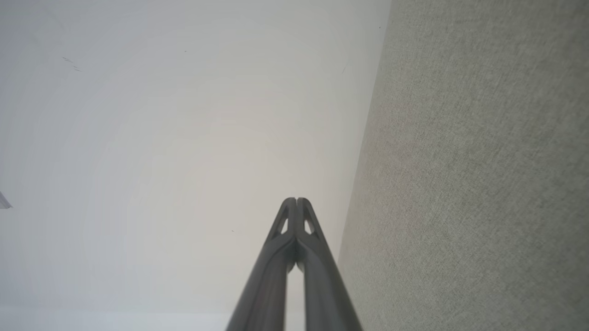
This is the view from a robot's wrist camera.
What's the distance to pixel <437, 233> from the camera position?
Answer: I'd say 0.173 m.
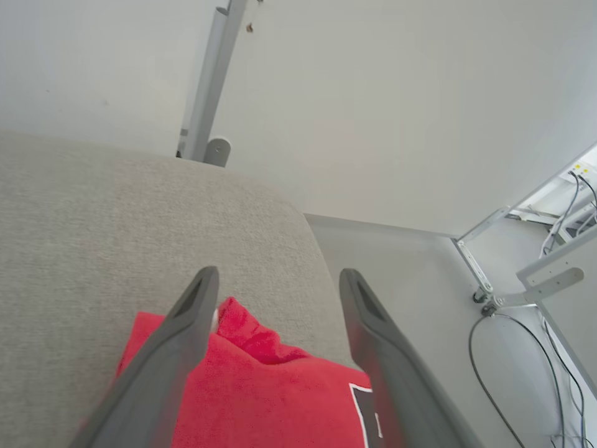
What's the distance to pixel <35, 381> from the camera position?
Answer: I'd say 0.144 m.
